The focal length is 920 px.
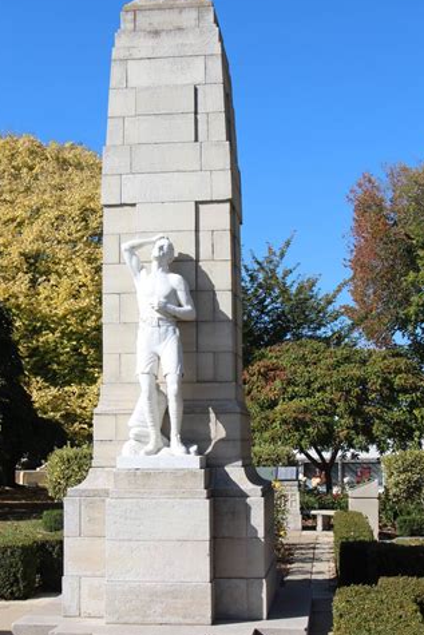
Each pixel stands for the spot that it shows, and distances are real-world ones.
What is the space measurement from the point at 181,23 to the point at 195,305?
11.4ft

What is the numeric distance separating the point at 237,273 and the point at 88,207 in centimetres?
2253

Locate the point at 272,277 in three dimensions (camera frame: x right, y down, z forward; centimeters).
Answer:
(272, -181, 4168)

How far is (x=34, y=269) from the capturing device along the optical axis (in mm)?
32167

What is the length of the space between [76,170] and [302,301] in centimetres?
1168

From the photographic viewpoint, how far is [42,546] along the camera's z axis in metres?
13.8

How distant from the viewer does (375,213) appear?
40.5 metres

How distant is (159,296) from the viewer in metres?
10.2

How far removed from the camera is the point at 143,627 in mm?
9431

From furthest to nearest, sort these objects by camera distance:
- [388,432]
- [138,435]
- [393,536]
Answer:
1. [388,432]
2. [393,536]
3. [138,435]

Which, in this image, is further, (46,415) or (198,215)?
(46,415)

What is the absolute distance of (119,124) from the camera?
1122 cm

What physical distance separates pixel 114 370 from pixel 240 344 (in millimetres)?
1659

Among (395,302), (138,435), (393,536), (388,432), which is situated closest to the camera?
(138,435)

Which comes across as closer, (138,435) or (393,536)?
(138,435)

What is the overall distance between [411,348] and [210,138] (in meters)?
30.3

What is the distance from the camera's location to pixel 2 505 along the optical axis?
101 ft

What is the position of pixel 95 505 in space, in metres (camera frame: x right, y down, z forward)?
(-1.30, 2.11, 10.12)

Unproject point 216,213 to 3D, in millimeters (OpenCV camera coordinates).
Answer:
(47, -1228, 10902)

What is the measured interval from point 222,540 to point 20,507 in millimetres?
21291

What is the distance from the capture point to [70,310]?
1173 inches

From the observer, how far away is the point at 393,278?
40.4 meters

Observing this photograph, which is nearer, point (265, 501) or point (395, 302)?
point (265, 501)
